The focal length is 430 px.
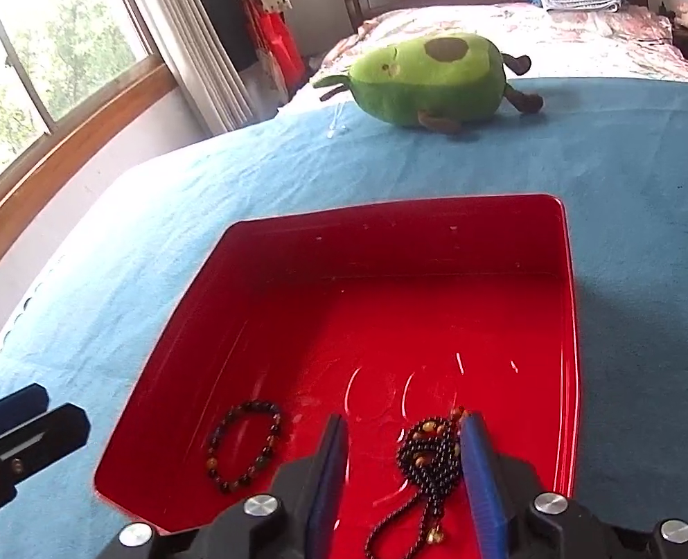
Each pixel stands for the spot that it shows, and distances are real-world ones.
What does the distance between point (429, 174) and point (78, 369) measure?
0.425 m

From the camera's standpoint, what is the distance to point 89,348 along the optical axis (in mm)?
417

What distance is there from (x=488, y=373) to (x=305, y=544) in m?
0.192

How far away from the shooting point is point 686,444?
0.154 m

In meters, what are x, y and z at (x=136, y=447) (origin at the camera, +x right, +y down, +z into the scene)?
(-0.135, 0.101, 0.231)

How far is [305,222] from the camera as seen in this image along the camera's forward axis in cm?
30.4

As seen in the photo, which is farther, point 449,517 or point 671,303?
point 671,303

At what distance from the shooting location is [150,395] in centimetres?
24.9

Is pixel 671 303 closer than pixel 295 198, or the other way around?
pixel 671 303

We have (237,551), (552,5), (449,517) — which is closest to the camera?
(237,551)

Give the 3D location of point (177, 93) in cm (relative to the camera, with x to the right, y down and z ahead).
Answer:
(-81.2, -88.2, 178.0)

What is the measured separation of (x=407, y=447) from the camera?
0.703 ft

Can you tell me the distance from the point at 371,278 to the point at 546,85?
372 mm

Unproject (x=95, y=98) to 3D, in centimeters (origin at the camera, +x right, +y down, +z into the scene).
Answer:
(-107.9, -78.1, 147.2)

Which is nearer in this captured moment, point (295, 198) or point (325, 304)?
point (325, 304)

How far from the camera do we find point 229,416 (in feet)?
0.903

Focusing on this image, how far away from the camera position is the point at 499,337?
24.7cm

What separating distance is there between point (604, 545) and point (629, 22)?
224.3 centimetres

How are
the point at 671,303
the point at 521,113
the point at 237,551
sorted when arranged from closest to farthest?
the point at 237,551 < the point at 671,303 < the point at 521,113

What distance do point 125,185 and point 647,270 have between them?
2.916 ft

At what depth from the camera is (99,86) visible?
151.5 centimetres

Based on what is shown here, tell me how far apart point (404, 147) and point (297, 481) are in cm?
41.8

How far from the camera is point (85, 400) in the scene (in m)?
0.357
